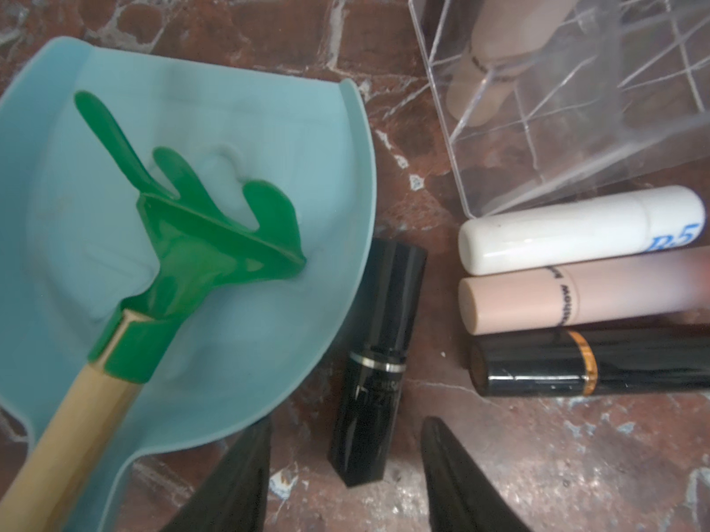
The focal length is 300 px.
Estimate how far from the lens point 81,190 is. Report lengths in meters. 0.119
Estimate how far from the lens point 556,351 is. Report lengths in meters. 0.096
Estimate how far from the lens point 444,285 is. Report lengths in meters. 0.114
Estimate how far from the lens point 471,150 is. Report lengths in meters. 0.115
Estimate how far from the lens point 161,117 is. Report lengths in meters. 0.118
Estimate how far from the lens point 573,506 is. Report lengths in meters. 0.110
